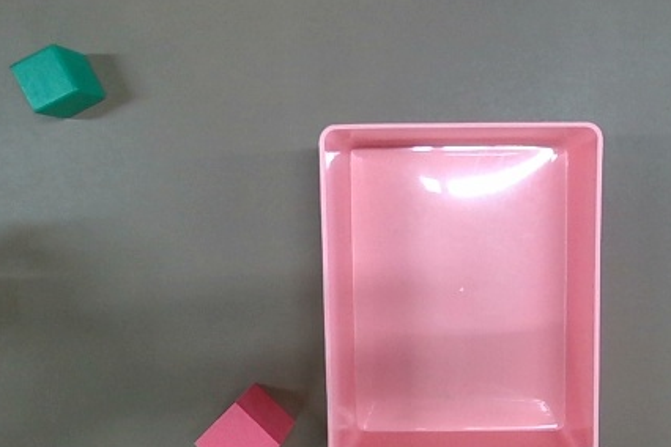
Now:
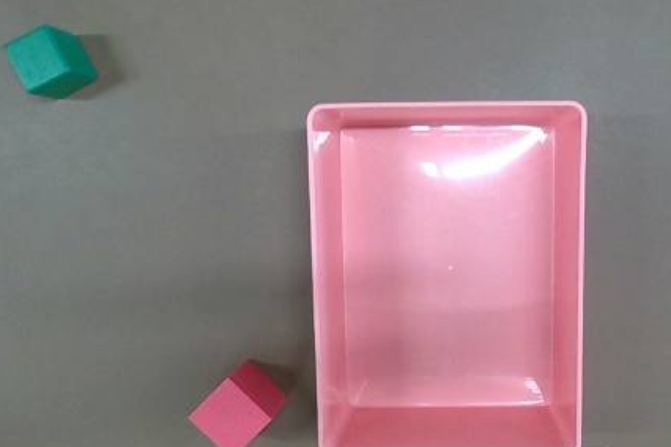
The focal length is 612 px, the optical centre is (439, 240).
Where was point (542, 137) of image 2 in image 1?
[553, 156]
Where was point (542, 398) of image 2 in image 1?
[556, 422]
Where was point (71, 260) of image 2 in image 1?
[75, 282]
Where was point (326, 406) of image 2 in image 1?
[336, 431]
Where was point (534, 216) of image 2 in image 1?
[547, 237]
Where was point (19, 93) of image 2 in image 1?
[25, 113]
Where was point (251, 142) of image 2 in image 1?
[260, 162]
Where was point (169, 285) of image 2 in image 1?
[175, 307]
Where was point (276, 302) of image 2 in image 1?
[284, 325]
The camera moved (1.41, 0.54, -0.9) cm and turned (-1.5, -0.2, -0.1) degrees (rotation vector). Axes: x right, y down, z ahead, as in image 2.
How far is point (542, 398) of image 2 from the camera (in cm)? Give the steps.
In image 1: (556, 422)
Lens distortion: small
Without the rotation = (556, 422) rotated by (1.5, 0.2, 0.1) degrees = (557, 405)
Disparity in x = 557 - 542 = 15 px
Pixels from centre = 557 - 439 = 118 px
Depth = (focal length * move right - pixels from centre * move ahead) / disparity = (612 * 1.41 - 118 * (-0.9)) / 15 = (862.92 - (-106.2)) / 15 = 969.12 / 15 = 64.6 cm
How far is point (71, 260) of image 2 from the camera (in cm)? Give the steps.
In image 1: (75, 282)
Lens distortion: small
Without the rotation = (75, 282) rotated by (1.5, 0.2, 0.1) degrees = (78, 265)
Disparity in x = 78 - 71 = 7 px, too small to triangulate
Depth: about 64.3 cm
